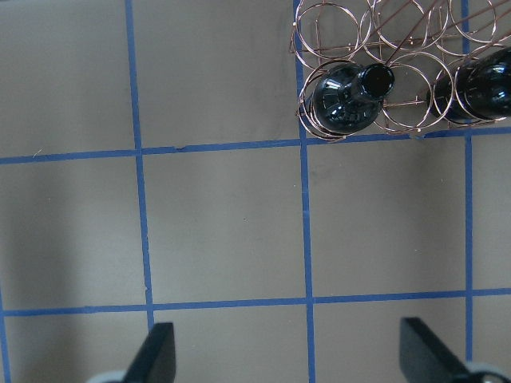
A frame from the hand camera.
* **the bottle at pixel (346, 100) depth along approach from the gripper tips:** 199 mm
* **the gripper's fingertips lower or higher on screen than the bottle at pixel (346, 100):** lower
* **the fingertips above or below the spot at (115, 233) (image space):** below
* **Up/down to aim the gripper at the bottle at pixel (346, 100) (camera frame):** up
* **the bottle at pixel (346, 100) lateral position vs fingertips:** 72 mm to the right
